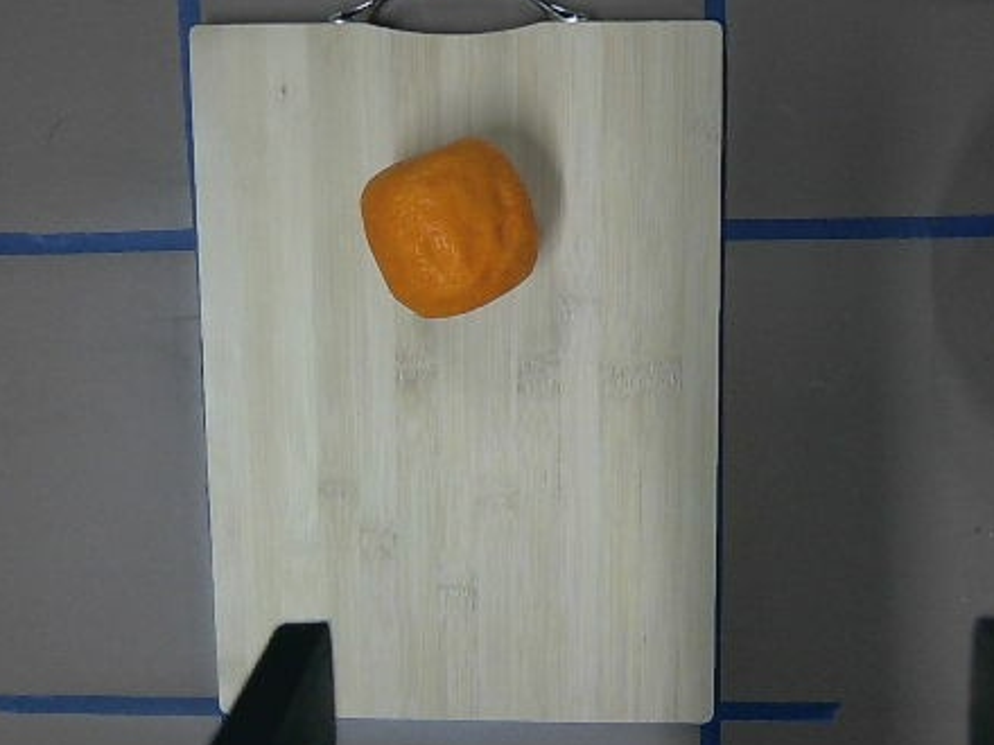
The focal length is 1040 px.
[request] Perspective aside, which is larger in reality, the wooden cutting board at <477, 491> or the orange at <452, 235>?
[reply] the wooden cutting board
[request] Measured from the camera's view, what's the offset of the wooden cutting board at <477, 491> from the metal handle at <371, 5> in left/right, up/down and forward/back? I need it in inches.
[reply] right by 2 inches, down by 9 inches, forward by 1 inch
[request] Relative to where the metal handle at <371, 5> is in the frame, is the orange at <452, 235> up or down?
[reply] down
